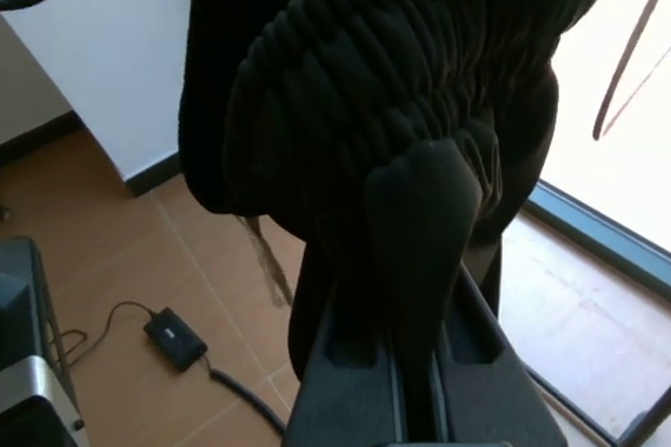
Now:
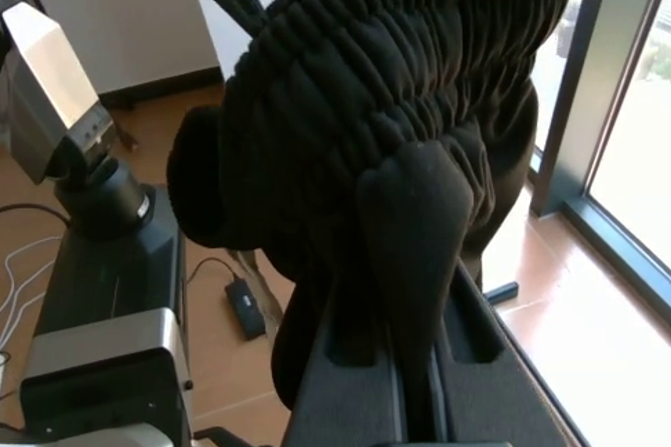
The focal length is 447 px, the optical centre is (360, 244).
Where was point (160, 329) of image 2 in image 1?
[30, 378]
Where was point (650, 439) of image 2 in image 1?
[568, 334]
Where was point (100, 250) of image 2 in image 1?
out of view
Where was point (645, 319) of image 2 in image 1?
[539, 232]
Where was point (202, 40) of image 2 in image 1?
[48, 85]
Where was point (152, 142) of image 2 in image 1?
[25, 205]
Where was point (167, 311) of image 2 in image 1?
[35, 358]
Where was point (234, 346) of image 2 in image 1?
[168, 380]
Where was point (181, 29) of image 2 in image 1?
[20, 79]
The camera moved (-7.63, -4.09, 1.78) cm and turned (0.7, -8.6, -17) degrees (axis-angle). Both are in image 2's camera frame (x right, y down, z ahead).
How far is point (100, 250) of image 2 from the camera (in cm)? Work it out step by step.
Match in image 1: out of view, so can't triangulate
Estimated depth ≈ 53.2 cm
